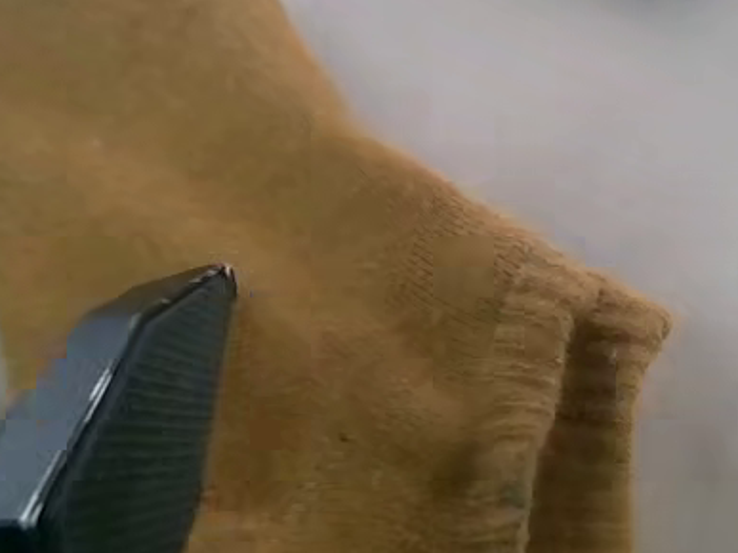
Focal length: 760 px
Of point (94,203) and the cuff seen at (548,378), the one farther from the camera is point (94,203).
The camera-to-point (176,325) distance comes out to 0.084 m.
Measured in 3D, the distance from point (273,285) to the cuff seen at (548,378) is 0.043 m.
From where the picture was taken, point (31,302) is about 0.120 m away.
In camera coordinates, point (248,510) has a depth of 0.100 m.
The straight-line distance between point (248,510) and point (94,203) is 0.056 m.
